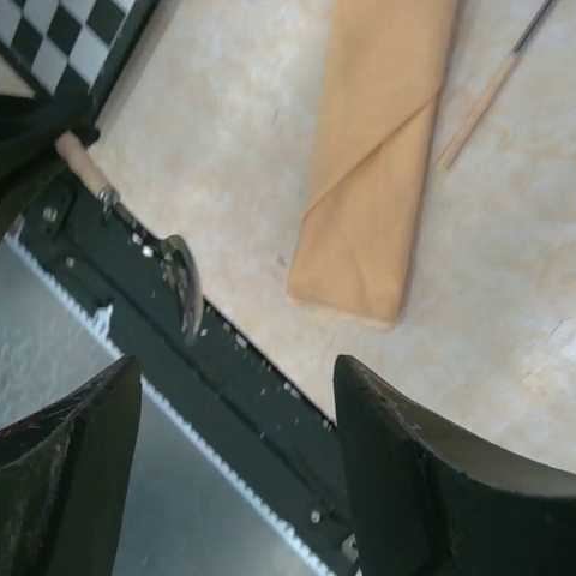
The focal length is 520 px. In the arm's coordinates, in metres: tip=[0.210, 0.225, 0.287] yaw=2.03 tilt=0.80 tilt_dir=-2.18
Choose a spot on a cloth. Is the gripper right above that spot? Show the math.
Cloth: at (390, 35)
Spot straight below the gripper: (401, 261)
Gap right in the image: about -0.012 m
Gap up in the image: about 0.150 m
Image right, in the arm's axes = (cos(yaw), sin(yaw)) = (cos(2.03), sin(2.03)) = (-0.443, 0.896)
Image up, in the arm's axes = (-sin(yaw), cos(yaw)) = (-0.896, -0.443)
Move = gap right * image right + gap up * image up = -0.012 * (-0.443, 0.896) + 0.150 * (-0.896, -0.443) = (-0.129, -0.077) m
New position = tip + move = (0.210, 0.225) + (-0.129, -0.077) = (0.081, 0.148) m
Length of the move = sqrt((-0.129)^2 + (-0.077)^2) = 0.150 m
Lined up (within 0.02 m)? 0.150 >= 0.02, so no
